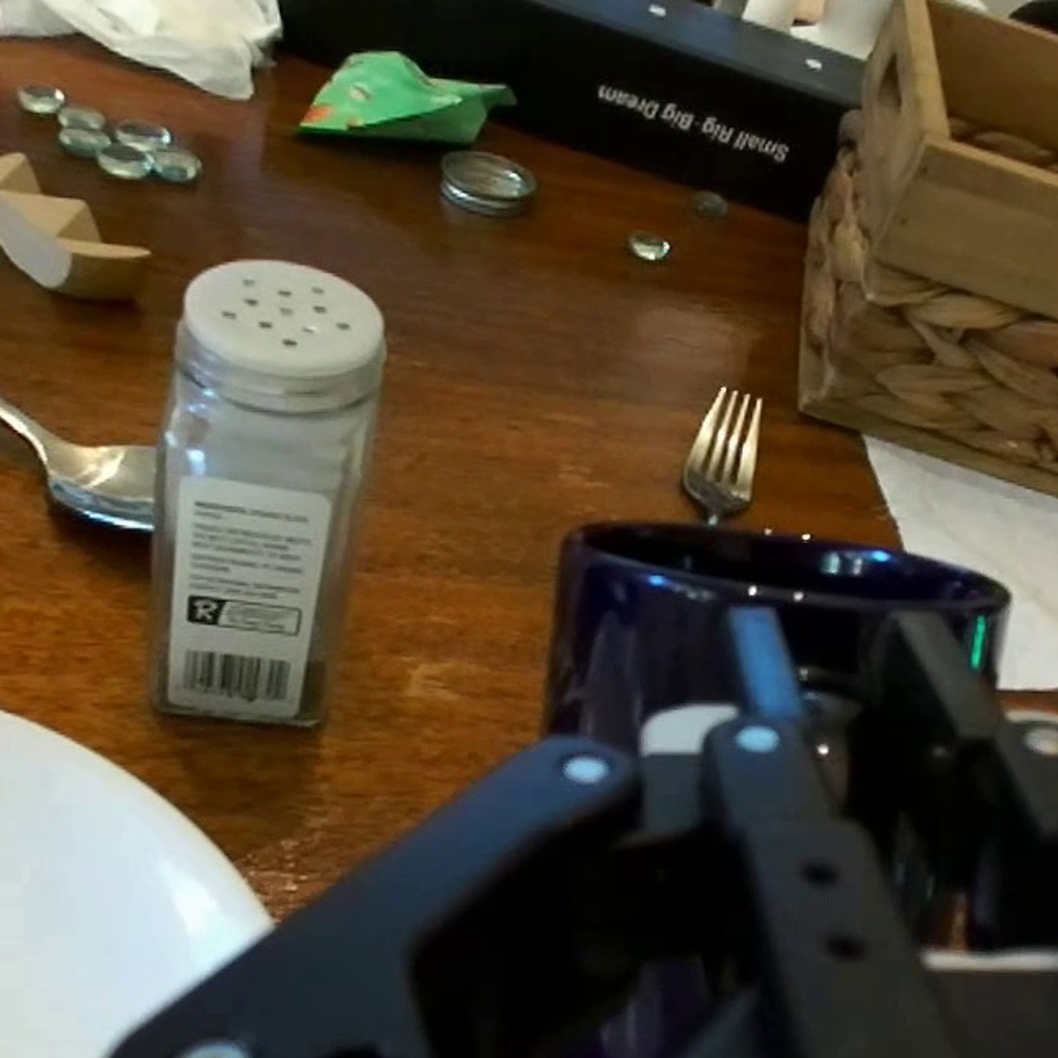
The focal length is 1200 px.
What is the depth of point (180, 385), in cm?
24.1
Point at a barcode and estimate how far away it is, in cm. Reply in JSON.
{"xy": [239, 676], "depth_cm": 28.3}
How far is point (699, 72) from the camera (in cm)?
59.0
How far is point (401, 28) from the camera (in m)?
0.598
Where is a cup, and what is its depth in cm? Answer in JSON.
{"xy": [623, 615], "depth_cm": 18.4}
